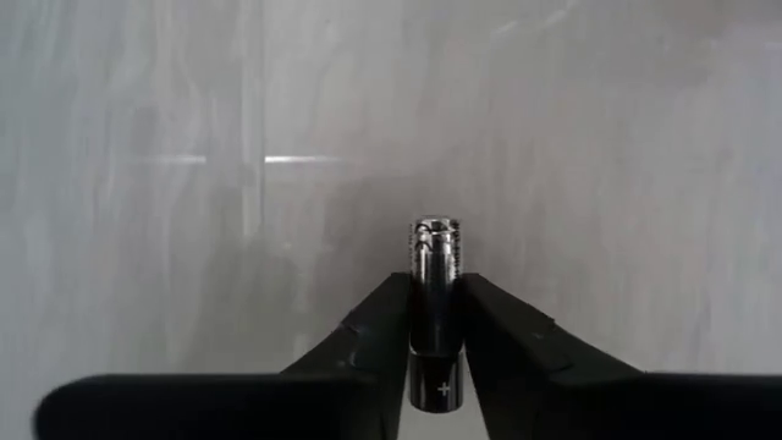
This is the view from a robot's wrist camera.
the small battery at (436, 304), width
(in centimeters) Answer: Probably around 1.0 cm.
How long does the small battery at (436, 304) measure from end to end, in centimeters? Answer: I'd say 4.5 cm.
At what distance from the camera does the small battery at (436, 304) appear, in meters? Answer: The small battery at (436, 304) sits about 0.090 m away.
